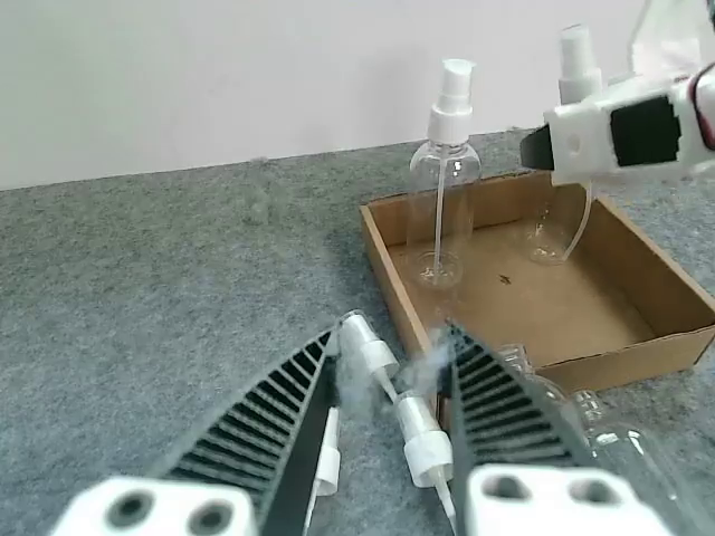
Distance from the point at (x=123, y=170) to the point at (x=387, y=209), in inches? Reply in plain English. The distance separating the point at (x=387, y=209) and the point at (x=123, y=170) is roughly 10.3in.
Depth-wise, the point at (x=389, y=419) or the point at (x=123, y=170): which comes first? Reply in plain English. Comparing the point at (x=389, y=419) with the point at (x=123, y=170), the nearer to the camera is the point at (x=389, y=419).
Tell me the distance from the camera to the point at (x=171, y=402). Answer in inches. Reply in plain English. The point at (x=171, y=402) has a depth from the camera of 11.2in.
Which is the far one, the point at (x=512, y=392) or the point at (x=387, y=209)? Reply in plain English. Comparing how far the point at (x=512, y=392) and the point at (x=387, y=209) are from the camera, the farther is the point at (x=387, y=209).
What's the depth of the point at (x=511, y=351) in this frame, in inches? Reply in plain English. From where the picture was taken, the point at (x=511, y=351) is about 11.7in away.
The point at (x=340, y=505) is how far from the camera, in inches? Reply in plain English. The estimated depth of the point at (x=340, y=505) from the camera is 9.4in.
